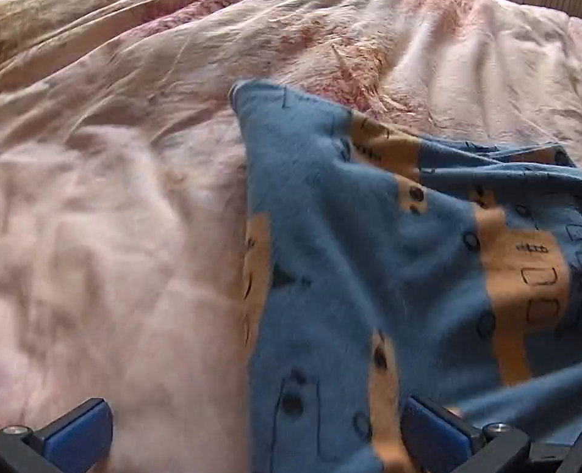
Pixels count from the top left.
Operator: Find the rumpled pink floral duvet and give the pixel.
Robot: x=38, y=235
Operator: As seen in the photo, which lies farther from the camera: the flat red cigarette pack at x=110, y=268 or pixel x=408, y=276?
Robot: Not visible.
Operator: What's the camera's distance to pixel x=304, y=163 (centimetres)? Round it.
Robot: 18
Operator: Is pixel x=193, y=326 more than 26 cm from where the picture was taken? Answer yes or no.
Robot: No.
